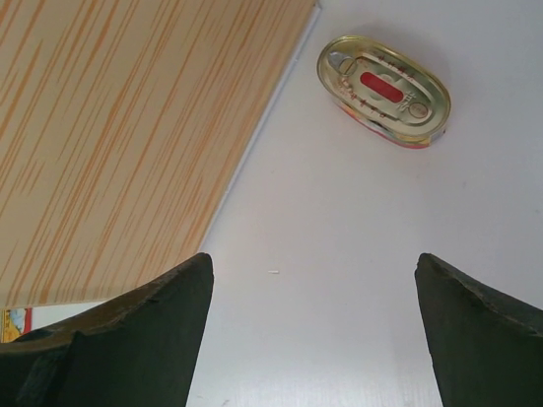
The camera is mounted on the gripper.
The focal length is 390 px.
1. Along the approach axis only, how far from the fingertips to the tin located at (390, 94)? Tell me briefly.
9.9 inches.
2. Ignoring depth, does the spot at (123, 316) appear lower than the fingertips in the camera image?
Yes.
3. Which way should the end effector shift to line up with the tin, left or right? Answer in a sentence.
I'd say right.
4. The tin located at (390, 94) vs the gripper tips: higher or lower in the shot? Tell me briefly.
The tin located at (390, 94) is higher in the shot.
